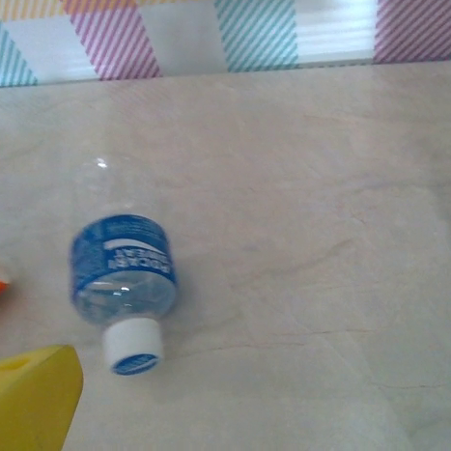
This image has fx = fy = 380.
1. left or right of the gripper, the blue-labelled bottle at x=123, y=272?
Left
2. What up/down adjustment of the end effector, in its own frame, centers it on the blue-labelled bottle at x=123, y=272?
5.0 cm down
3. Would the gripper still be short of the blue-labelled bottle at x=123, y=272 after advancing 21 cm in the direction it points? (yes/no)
No
